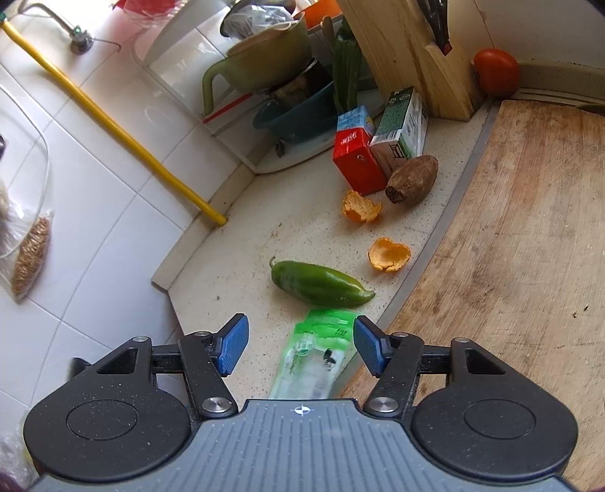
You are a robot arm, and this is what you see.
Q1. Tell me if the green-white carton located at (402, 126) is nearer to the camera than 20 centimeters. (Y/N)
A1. N.

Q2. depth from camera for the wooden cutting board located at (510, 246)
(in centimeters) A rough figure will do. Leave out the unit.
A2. 17

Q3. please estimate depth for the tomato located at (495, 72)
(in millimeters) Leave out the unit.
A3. 234

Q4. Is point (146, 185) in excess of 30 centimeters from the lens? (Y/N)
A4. Y.

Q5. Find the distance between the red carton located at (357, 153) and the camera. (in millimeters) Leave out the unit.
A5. 288

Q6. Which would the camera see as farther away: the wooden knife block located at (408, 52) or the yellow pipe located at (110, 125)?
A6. yellow pipe

